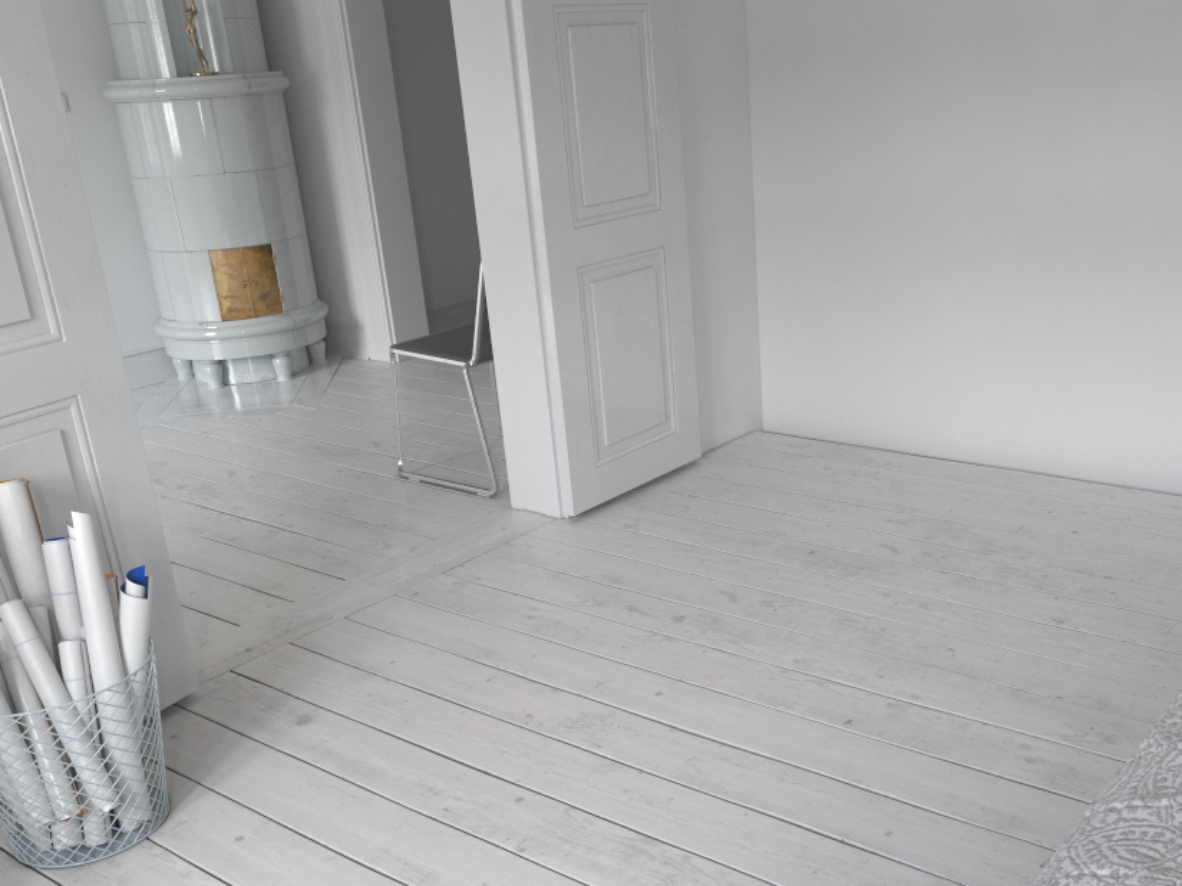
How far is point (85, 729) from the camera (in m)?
2.424
